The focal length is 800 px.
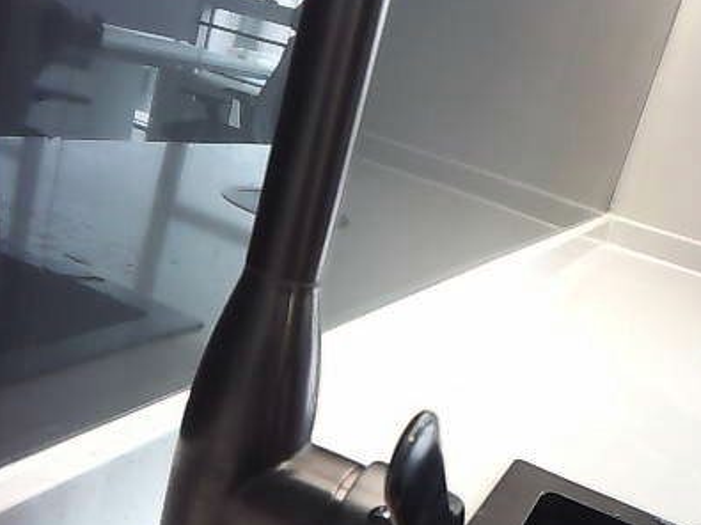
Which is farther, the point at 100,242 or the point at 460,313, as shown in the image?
the point at 460,313

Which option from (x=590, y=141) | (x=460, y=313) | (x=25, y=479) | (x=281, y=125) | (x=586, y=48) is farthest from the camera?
(x=590, y=141)

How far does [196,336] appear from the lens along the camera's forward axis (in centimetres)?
37.0

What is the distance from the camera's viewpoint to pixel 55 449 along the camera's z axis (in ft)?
0.949

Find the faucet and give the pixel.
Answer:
(286, 313)

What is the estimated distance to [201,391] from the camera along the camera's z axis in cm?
24.6

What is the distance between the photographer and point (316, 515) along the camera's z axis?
233 mm

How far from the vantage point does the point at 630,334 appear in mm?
845

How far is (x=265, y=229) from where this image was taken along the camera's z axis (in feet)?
0.776

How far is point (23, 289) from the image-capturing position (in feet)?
0.893

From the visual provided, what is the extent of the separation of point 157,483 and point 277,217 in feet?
0.484

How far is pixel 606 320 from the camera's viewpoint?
88.0 cm

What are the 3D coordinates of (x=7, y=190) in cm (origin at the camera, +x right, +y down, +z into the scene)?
(-10.2, -2.1, 25.4)

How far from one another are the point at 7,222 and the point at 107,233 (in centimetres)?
4.4

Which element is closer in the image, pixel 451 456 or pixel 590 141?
pixel 451 456

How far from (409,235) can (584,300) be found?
1.481ft

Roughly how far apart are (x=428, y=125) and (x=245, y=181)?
0.210m

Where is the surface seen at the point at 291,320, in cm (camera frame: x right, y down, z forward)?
(-1.7, 1.7, 23.9)
